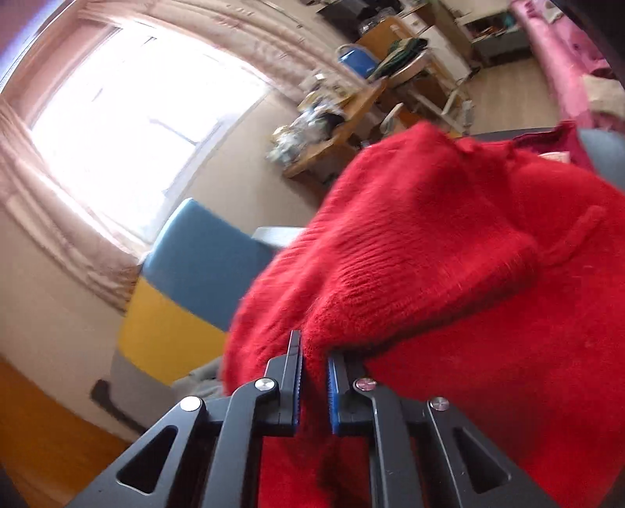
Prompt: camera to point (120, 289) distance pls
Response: 89.5 cm.

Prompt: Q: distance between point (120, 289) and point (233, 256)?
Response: 63.0 cm.

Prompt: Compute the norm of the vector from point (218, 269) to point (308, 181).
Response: 67.6 cm.

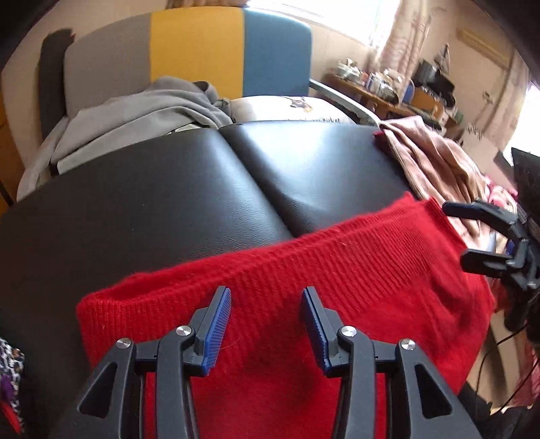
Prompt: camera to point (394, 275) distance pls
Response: 14.7 cm.

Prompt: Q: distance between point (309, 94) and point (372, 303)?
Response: 112.8 cm.

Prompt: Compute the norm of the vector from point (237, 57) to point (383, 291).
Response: 93.1 cm.

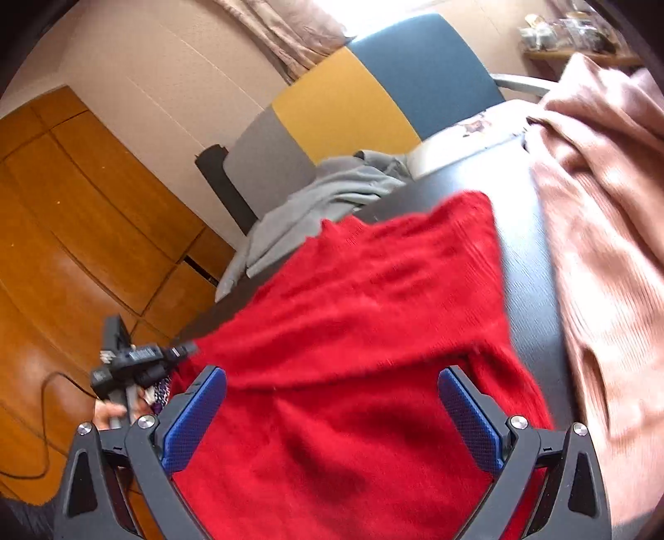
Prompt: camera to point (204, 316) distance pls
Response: 69.4 cm.

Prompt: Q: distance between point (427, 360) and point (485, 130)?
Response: 62.0 cm.

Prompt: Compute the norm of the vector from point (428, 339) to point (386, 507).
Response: 11.7 cm.

